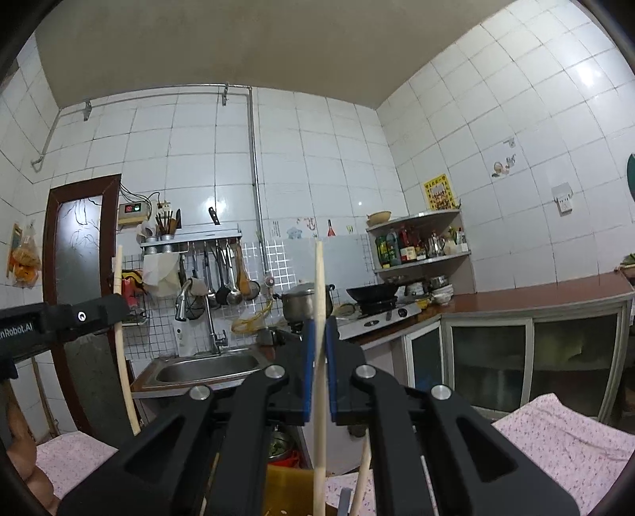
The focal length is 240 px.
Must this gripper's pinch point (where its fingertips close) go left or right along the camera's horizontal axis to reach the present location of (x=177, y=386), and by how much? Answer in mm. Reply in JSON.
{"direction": "left", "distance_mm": 486}

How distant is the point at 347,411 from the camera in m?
0.06

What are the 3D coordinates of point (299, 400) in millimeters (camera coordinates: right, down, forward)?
(-6, 43, 67)

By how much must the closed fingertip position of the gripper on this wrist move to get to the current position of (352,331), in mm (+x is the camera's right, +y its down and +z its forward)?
(149, 272, 912)

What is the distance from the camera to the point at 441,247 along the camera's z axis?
157.2cm

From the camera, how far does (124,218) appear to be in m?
1.08

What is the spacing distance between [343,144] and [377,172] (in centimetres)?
39.0

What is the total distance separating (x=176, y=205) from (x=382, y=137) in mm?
1971

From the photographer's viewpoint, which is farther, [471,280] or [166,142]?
[471,280]

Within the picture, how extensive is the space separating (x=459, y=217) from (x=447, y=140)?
634mm

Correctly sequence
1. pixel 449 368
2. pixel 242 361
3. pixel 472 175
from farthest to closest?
pixel 472 175 → pixel 449 368 → pixel 242 361

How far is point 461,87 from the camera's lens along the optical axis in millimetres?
1302

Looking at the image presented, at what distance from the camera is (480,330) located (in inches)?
39.88

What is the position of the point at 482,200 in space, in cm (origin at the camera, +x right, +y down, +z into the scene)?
(117.4, -43.1, 141.8)

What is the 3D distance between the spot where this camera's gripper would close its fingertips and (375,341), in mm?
960

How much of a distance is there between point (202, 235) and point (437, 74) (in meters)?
2.22

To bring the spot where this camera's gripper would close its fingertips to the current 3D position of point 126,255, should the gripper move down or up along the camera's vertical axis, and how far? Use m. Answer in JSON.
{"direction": "up", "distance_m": 0.072}

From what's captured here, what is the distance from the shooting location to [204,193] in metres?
1.36

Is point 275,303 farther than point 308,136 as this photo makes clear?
No

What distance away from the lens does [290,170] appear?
64.99 inches

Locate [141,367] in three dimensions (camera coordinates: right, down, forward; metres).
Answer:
(-1.005, 0.606, 1.028)

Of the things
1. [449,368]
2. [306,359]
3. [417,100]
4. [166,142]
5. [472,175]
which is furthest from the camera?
[417,100]

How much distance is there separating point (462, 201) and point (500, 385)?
1310 millimetres

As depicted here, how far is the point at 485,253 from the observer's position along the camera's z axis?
57.28 inches

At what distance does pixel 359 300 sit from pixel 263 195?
0.89m

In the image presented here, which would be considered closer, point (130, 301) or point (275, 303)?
point (130, 301)

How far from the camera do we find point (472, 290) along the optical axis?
1.57 meters
